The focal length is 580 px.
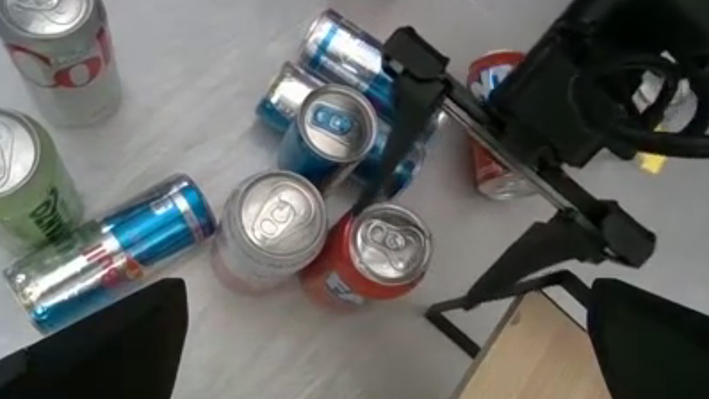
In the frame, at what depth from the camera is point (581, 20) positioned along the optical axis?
30.1cm

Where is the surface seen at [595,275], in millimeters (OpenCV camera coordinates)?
(226, 71, 549)

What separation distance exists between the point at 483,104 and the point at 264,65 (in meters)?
0.242

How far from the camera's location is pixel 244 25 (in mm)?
510

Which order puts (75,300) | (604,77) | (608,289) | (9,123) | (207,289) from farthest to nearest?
(207,289), (75,300), (9,123), (604,77), (608,289)

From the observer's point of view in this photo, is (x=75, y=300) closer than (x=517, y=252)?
No

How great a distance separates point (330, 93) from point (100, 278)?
0.194 m

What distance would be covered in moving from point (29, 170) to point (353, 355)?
0.272 m

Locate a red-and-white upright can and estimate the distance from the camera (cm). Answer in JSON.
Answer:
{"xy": [61, 40], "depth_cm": 33.4}

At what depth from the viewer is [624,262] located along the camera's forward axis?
0.306 meters

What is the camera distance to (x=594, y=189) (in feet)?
1.890

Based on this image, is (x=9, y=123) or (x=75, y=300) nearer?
(x=9, y=123)

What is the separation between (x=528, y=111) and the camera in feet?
1.012

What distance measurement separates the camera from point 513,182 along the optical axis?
0.486m

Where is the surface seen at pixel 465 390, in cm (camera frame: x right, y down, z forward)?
(6.1, 10.5, 31.9)

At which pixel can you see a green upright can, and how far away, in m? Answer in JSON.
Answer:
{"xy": [0, 177], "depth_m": 0.301}

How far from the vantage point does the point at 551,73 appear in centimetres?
30.3

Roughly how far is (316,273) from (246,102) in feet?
0.562

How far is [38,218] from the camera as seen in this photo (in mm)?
337
